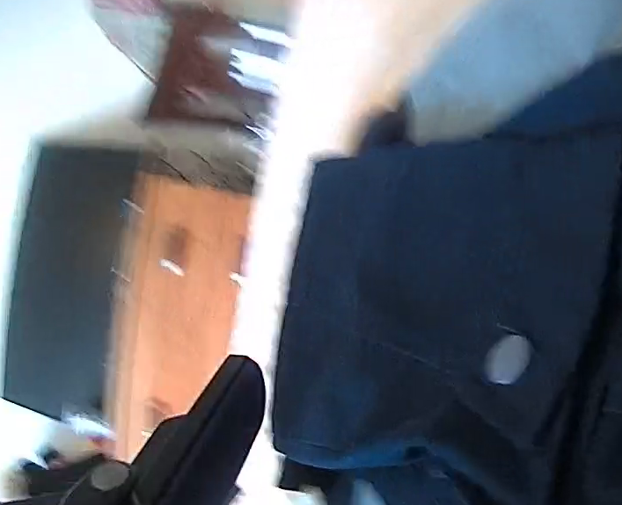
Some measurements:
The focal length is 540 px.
Q1. Is point (384, 15) or is point (57, 319) the farther one from the camera?
A1. Point (57, 319).

Q2. How far does the camera sit from point (491, 269)? I need it in m.
A2. 0.17 m.

Q3. Pick the nearer of point (128, 133) and point (581, 248).
A3. Point (581, 248).

Q4. So how far away from us is point (32, 321) in this picture? I need it in m.
A4. 1.76 m.

Q5. What's the camera's distance to point (204, 228)? I need it in m.
A5. 1.52 m.

Q6. What is the direct line distance between point (491, 269) and point (581, 248)? I need it in m.
A6. 0.04 m.

